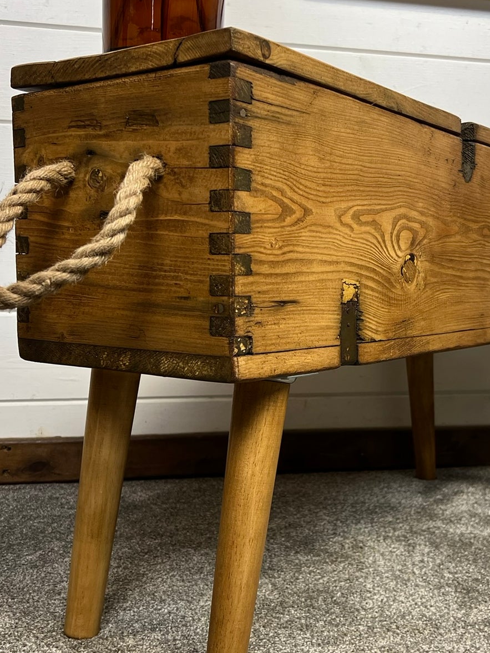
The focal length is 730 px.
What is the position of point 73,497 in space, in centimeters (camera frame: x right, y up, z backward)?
(-29, -29, -124)

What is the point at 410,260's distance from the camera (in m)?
0.80

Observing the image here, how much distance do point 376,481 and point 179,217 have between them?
0.88 m

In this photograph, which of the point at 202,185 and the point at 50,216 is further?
the point at 50,216

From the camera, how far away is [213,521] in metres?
1.11

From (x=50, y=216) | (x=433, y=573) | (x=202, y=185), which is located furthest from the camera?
(x=433, y=573)

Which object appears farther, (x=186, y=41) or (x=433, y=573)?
(x=433, y=573)

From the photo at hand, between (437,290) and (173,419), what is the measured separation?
680 mm

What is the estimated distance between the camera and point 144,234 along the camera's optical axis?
0.64 meters

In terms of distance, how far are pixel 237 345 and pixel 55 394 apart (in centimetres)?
86

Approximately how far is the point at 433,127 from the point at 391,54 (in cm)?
63

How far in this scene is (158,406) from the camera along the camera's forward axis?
1389mm

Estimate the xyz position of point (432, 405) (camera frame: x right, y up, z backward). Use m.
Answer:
(0.35, -0.15, -1.33)

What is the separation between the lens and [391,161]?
77 centimetres

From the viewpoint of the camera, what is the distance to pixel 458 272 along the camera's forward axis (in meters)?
0.91

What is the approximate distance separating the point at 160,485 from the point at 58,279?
0.80 metres

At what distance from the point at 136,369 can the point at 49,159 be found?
225mm

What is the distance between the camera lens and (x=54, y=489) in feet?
4.26

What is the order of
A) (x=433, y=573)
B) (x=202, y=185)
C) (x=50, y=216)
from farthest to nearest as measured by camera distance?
(x=433, y=573) > (x=50, y=216) > (x=202, y=185)

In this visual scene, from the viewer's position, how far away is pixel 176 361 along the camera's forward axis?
0.62 metres

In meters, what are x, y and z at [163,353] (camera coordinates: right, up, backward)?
(-0.07, -0.02, -0.63)

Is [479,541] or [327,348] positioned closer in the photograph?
[327,348]

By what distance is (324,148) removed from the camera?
0.67m
